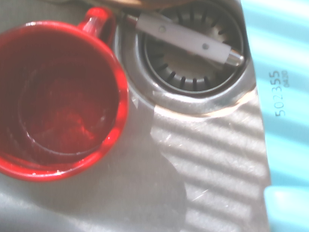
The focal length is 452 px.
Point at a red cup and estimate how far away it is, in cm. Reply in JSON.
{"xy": [42, 107], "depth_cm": 32.6}
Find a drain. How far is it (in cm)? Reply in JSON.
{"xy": [188, 55], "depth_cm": 36.5}
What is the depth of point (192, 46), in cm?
33.6
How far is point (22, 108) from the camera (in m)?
0.32
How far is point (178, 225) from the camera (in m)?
0.32
